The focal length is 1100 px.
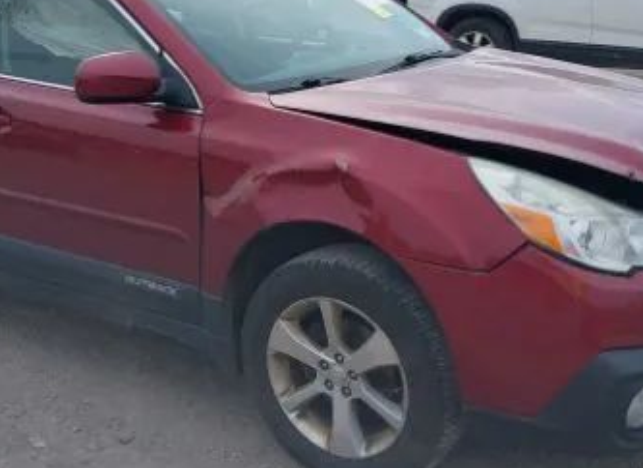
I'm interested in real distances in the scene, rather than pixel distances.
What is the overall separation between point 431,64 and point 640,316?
1.52m

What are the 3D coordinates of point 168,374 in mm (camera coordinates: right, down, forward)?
(-586, 537, 4251)

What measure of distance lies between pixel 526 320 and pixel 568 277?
160mm

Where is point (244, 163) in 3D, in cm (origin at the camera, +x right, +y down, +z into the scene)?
(-24, -22, 339)

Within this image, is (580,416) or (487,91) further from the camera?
(487,91)

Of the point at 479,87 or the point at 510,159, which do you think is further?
the point at 479,87

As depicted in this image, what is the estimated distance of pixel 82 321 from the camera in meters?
4.76

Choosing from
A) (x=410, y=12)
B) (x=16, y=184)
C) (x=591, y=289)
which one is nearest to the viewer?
(x=591, y=289)

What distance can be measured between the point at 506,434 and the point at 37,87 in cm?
207

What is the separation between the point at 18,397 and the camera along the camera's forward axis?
407 centimetres

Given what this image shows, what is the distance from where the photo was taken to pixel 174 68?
359 cm

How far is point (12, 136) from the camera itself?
399 centimetres

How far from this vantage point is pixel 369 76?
3.83 metres

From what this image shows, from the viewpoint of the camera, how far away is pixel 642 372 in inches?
115

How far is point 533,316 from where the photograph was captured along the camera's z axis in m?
2.93

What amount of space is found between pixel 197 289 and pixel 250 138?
0.56 meters

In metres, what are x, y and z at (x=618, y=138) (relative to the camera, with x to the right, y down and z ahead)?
(0.85, -0.27, 3.18)

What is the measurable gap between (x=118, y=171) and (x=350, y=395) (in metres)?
1.11

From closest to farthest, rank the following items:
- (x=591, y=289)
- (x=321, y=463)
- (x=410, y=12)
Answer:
(x=591, y=289) < (x=321, y=463) < (x=410, y=12)

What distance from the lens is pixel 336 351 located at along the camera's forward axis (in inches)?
130

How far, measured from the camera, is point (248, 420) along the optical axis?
3.87 m

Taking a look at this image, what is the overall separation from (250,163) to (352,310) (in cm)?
56
